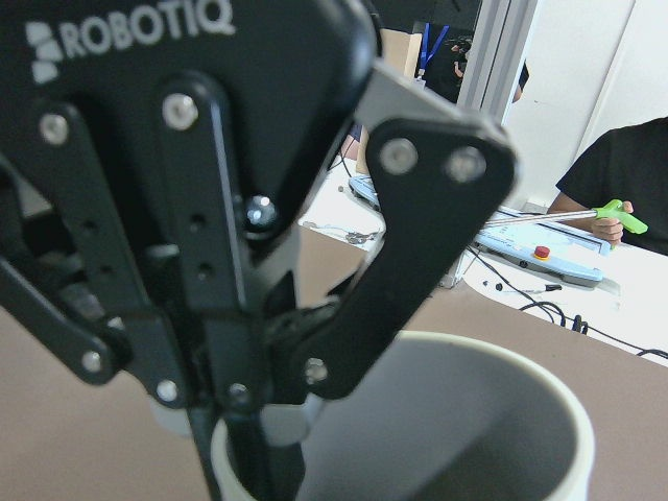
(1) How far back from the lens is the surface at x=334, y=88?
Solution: 80mm.
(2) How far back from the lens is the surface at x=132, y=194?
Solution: 97mm.
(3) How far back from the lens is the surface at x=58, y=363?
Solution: 494mm.
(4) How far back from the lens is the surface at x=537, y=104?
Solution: 2322mm.
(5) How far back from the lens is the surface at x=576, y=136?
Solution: 2295mm.
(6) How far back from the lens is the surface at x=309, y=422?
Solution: 113mm.
